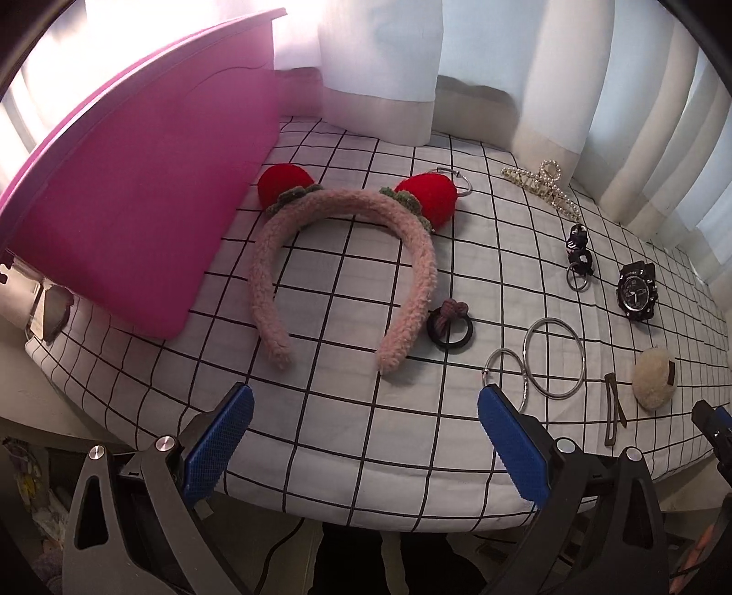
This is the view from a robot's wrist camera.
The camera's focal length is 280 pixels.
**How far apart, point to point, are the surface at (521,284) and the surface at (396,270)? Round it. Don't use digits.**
twelve centimetres

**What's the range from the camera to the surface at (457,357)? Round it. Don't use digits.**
twenty centimetres

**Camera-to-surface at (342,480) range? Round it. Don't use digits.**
sixteen centimetres

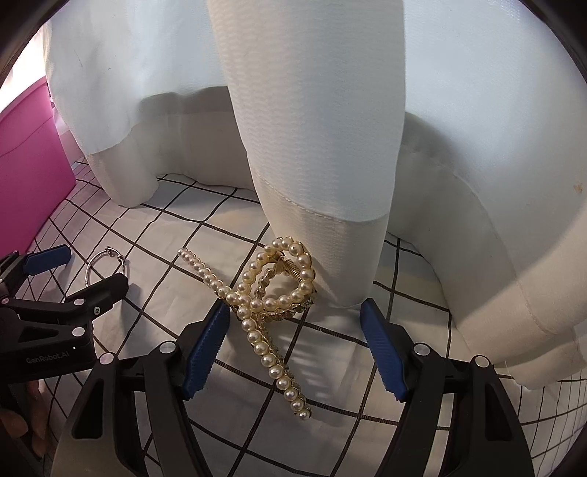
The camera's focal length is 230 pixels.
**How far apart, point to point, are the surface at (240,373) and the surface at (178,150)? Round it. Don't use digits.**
nineteen centimetres

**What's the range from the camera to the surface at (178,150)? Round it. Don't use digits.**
seventeen centimetres

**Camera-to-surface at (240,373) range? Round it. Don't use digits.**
ten centimetres

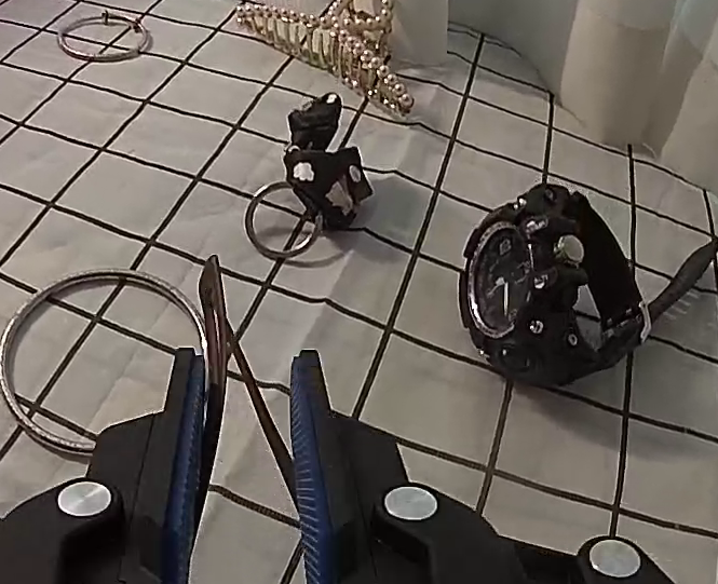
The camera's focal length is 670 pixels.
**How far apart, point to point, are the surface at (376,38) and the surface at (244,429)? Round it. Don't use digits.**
twenty-two centimetres

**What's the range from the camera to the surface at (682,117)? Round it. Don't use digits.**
thirty centimetres

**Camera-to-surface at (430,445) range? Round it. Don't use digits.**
twenty-one centimetres

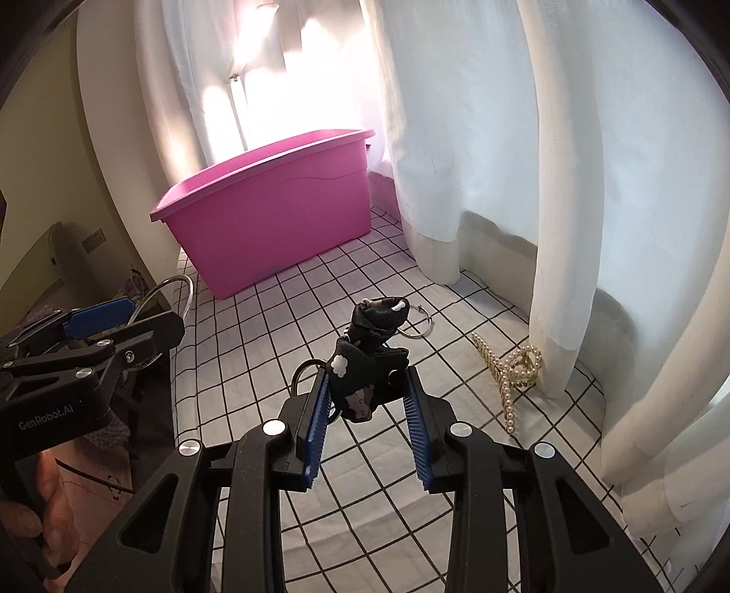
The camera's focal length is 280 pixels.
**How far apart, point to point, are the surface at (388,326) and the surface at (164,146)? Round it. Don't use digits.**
seventy-six centimetres

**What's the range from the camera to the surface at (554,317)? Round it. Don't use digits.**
eighteen centimetres

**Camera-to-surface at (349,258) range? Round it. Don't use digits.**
forty-four centimetres

